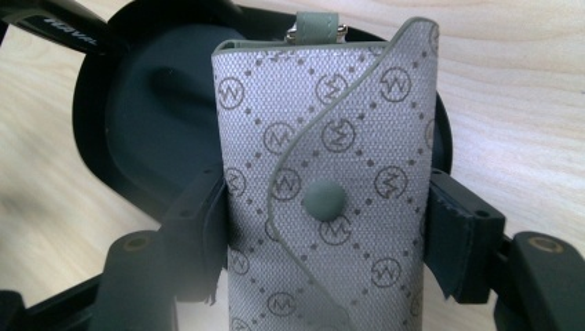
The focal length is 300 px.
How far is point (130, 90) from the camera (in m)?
0.27
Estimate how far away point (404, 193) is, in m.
0.08
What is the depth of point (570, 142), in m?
0.14
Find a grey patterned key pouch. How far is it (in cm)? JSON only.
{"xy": [327, 186], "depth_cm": 7.5}
